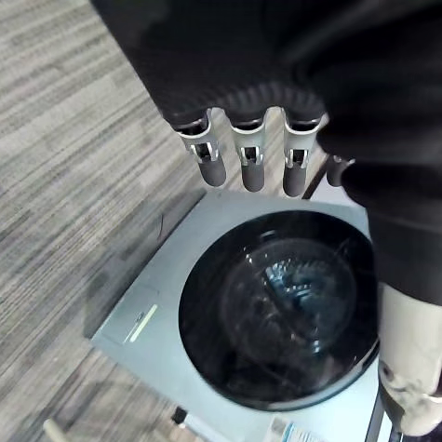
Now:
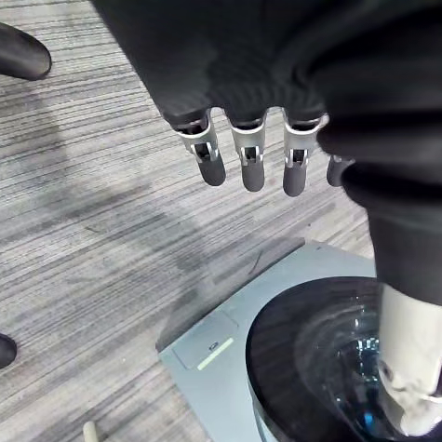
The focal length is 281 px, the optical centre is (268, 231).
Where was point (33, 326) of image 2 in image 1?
out of view
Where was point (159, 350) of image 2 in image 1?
[89, 337]
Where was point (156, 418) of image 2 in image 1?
[115, 390]
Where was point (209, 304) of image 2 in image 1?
[125, 281]
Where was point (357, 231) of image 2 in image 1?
hidden
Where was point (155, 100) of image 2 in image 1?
on the gripper
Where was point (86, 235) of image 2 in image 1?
out of view
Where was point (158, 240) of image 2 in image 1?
[37, 241]
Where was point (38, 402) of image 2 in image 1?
out of view
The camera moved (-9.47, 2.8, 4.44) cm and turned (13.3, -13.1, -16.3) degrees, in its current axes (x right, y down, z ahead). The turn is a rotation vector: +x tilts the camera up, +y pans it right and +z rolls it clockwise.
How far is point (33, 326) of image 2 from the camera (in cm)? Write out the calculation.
In image 1: out of view, so can't triangulate
Depth: about 50.2 cm
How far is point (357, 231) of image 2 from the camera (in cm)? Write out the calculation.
In image 1: hidden, so can't triangulate
Depth: about 111.2 cm
